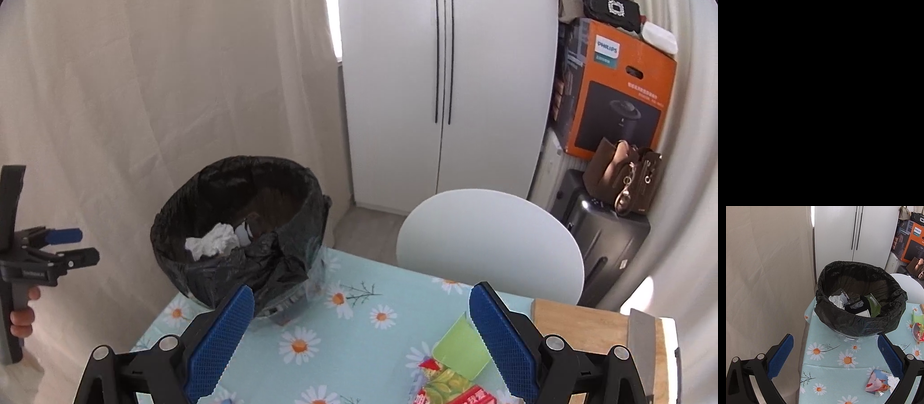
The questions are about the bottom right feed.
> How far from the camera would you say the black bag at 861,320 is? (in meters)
I'd say 0.189 m.
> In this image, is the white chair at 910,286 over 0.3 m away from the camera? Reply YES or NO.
YES.
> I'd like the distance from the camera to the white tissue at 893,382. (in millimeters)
It's 189 mm away.
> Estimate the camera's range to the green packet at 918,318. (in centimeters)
35.8 cm, roughly.
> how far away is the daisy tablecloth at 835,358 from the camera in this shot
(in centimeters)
Looks like 30.3 cm.
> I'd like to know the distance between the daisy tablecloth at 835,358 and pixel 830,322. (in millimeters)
I'd say 147 mm.
